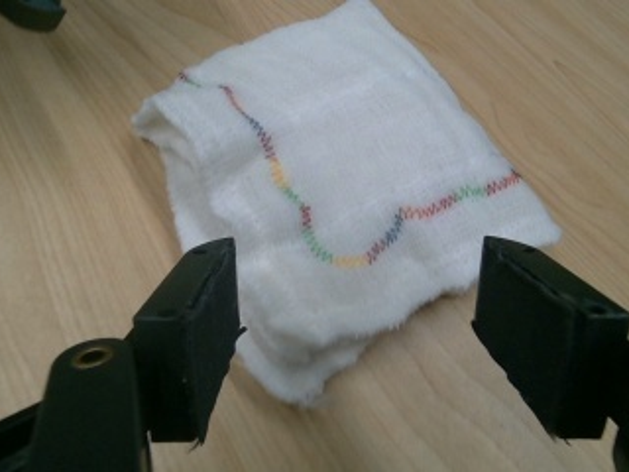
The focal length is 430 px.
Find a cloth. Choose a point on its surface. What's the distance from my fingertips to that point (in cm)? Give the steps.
Where the fingertips would meet: at (355, 260), depth ≈ 11.2 cm
Cloth: at (335, 164), depth ≈ 16.8 cm
Forward = object depth - fingertip depth = 16.8 - 11.2 = 5.6 cm
Right of the fingertips ≈ -0.4 cm
Down from the fingertips ≈ -3.5 cm
Total distance = √(forward² + right² + down²) = √(5.6² + (-0.4)² + (-3.5)²) = 6.6 cm
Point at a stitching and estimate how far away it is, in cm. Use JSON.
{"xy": [470, 191], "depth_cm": 18.1}
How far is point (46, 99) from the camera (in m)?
0.19
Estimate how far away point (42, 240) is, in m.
0.16
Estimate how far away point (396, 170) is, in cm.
17.4
